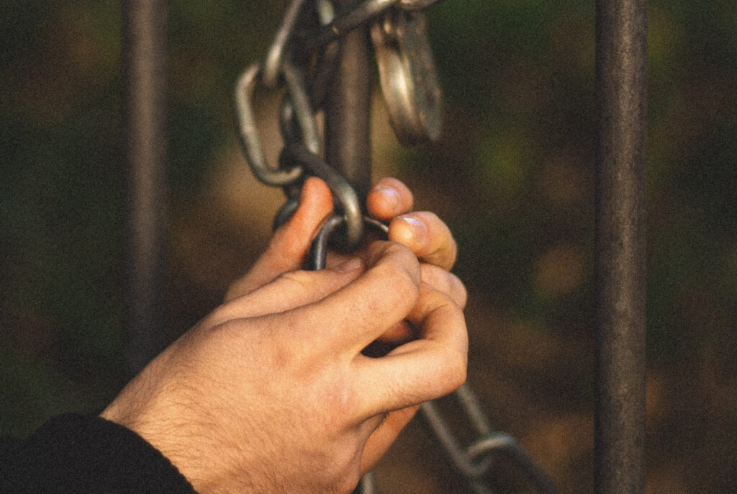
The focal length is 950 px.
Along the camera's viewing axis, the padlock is 44.7 centimeters out.
